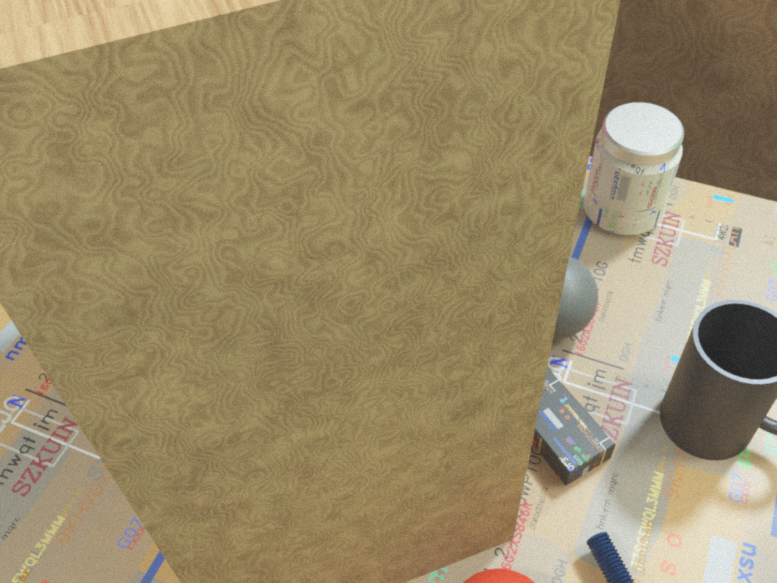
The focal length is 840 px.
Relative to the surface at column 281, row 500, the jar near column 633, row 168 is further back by 27 cm.
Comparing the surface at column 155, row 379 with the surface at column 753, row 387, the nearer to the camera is the surface at column 155, row 379.
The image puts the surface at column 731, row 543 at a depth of 56 cm.
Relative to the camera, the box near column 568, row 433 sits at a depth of 59 cm.
